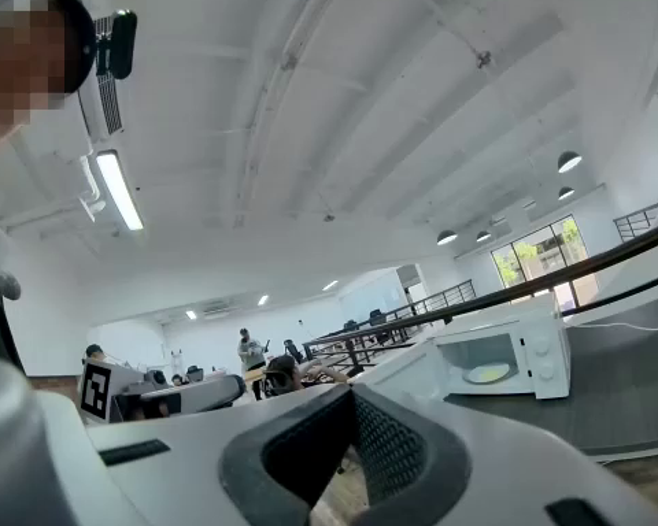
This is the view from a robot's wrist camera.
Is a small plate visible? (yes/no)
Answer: Yes.
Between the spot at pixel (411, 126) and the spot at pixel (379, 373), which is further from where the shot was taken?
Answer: spot at pixel (411, 126)
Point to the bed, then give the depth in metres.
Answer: Bed not found.
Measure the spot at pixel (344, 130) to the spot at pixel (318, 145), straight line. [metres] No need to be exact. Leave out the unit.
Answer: 0.5
